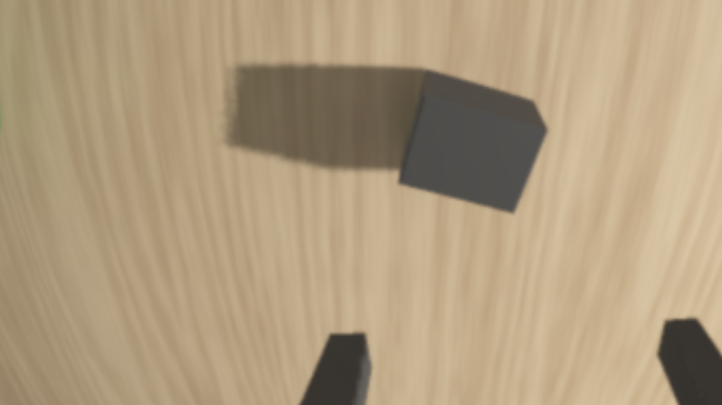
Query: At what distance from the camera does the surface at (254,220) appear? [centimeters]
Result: 26.9
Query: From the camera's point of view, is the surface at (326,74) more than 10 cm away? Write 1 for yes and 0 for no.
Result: 1
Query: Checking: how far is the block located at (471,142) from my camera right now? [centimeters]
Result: 19.4
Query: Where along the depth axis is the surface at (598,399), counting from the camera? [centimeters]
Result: 30.3
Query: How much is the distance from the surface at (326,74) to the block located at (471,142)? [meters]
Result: 0.073
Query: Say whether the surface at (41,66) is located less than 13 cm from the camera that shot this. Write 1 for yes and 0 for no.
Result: 0
